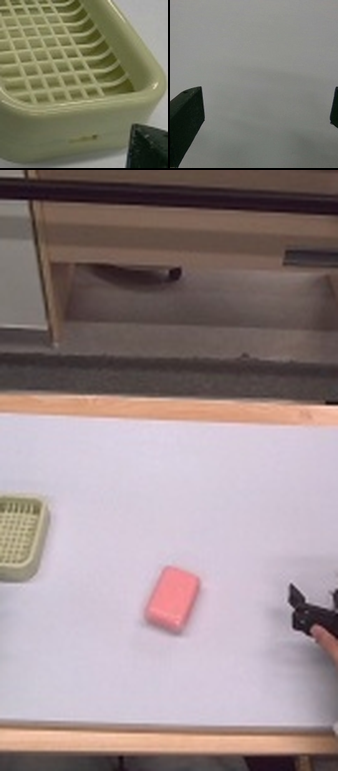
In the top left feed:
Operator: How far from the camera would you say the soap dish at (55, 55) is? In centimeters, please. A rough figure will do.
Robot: about 20 cm
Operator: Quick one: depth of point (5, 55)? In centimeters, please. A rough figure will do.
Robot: about 19 cm
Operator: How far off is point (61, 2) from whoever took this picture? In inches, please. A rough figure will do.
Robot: about 9 in
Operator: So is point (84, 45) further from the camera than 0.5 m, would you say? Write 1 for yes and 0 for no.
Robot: 0
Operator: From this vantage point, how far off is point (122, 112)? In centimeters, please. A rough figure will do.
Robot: about 17 cm
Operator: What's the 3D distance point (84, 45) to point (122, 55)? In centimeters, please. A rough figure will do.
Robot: about 2 cm
